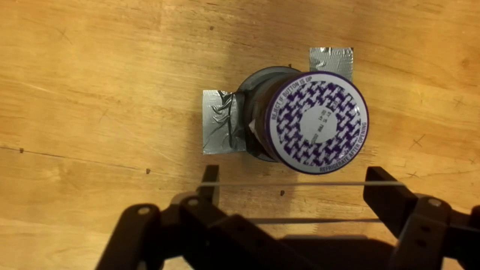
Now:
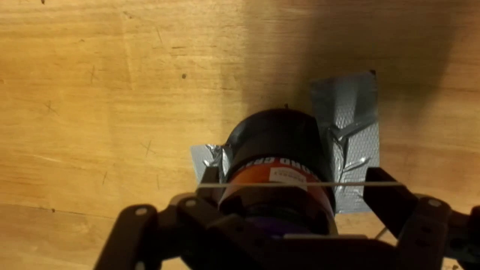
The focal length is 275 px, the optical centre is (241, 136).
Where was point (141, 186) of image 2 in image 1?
[143, 127]
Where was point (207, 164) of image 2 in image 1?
[215, 109]
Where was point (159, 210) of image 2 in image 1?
[155, 153]
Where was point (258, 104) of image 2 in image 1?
[269, 61]
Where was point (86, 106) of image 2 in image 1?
[106, 39]
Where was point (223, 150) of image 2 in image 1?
[234, 98]
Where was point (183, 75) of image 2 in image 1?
[211, 27]
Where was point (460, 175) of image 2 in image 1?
[401, 132]
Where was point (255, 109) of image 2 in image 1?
[266, 64]
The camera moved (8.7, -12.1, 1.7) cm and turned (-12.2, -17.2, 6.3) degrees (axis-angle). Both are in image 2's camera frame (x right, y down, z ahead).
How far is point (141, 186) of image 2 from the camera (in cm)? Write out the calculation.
Match in image 1: (143, 127)
Lens distortion: small
With the camera's turn undone = (143, 127) rotated by (12.2, 17.2, -6.3) degrees = (225, 75)
Disparity in y = 75 - 186 = -111 px
Pixels from centre = 75 - 136 = -61 px
Depth = (focal length · move down - pixels from centre · move ahead) / disparity = (275 · (-12.1) - (-61) · 1.7) / (-111) = (-3327.5 - (-103.7)) / (-111) = -3223.8 / (-111) = 29.0 cm
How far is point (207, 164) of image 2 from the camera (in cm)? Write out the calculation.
Match in image 1: (215, 109)
Lens distortion: small
With the camera's turn undone = (215, 109) rotated by (12.2, 17.2, -6.3) degrees = (293, 45)
Disparity in y = 45 - 164 = -119 px
Pixels from centre = 45 - 136 = -91 px
Depth = (focal length · move down - pixels from centre · move ahead) / disparity = (275 · (-12.1) - (-91) · 1.7) / (-119) = (-3327.5 - (-154.7)) / (-119) = -3172.8 / (-119) = 26.7 cm
